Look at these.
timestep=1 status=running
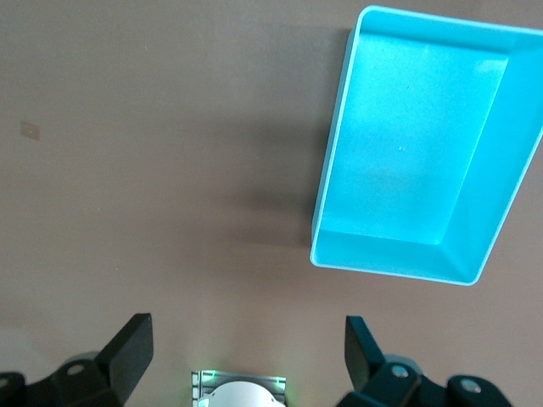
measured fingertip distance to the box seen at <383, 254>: 38.0cm.
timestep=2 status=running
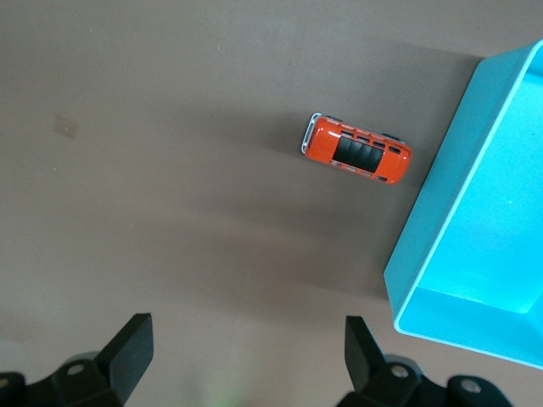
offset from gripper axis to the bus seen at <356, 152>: Right 10.2cm, up 9.4cm.
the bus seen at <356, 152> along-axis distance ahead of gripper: 20.1cm.
